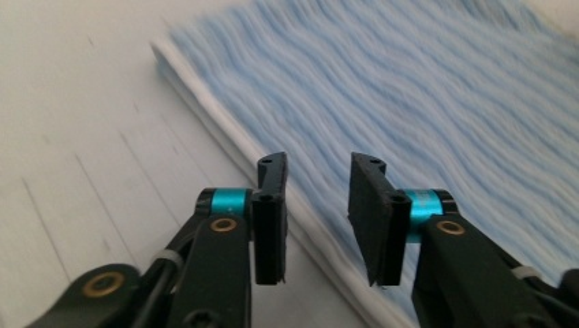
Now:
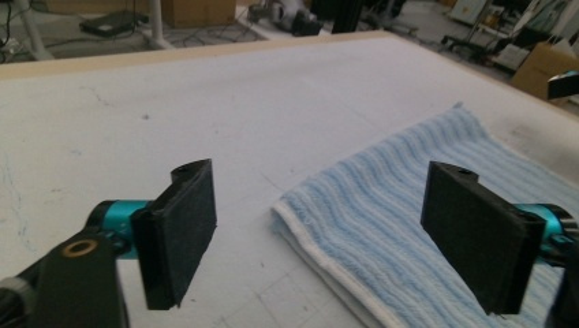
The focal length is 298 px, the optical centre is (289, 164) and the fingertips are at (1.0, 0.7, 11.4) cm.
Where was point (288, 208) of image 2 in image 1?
[168, 39]
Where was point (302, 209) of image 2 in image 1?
[187, 42]
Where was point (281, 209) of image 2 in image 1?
[160, 41]
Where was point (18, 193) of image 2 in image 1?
out of view
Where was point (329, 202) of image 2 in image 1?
[227, 41]
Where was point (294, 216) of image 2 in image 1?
[174, 47]
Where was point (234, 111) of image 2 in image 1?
out of view
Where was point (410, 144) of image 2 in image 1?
out of view
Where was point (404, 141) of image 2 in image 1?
out of view
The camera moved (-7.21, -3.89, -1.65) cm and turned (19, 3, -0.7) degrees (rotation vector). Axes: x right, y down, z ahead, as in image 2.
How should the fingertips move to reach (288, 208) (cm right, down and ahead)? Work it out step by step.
Match in image 1: (168, 39)
Lens distortion: small
With the camera's turn undone = (168, 39) rotated by (-19, -3, 0.7) degrees = (160, 142)
Parallax in x = 160 - 288 = -128 px
Pixels from centre = 160 - 289 = -129 px
Depth = (focal length × move right - pixels from centre × move ahead) / parallax = (298 × (-7.21) - (-129) × (-1.65)) / (-128) = (-2148.58 - 212.85) / (-128) = -2361.43 / (-128) = 18.4 cm
Right of the camera = (x - centre x) × depth / focal length = (288 - 289) × 18.4 / 298 = -0.1 cm
Down from the camera = (y - centre y) × depth / focal length = (208 - 164) × 18.4 / 298 = 2.7 cm
Offset = (right, down, depth) - fingertips = (-0.1, 2.7, 18.4) - (1.0, 0.7, 11.4) = (-1.1, 2.0, 7.0) cm
Would the fingertips close on that exact spot? no
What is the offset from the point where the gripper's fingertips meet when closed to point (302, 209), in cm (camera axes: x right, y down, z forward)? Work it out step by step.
Match in image 1: (187, 42)
Lens distortion: small
With the camera's turn undone = (187, 42) rotated by (-19, -3, 0.7) degrees = (178, 145)
Parallax in x = 178 - 302 = -124 px
Pixels from centre = 178 - 289 = -111 px
Depth = (focal length × move right - pixels from centre × move ahead) / parallax = (298 × (-7.21) - (-111) × (-1.65)) / (-124) = (-2148.58 - 183.15) / (-124) = -2331.73 / (-124) = 18.8 cm
Right of the camera = (x - centre x) × depth / focal length = (302 - 289) × 18.8 / 298 = 0.8 cm
Down from the camera = (y - centre y) × depth / focal length = (209 - 164) × 18.8 / 298 = 2.8 cm
Offset = (right, down, depth) - fingertips = (0.8, 2.8, 18.8) - (1.0, 0.7, 11.4) = (-0.2, 2.1, 7.4) cm
Would the fingertips close on that exact spot? no
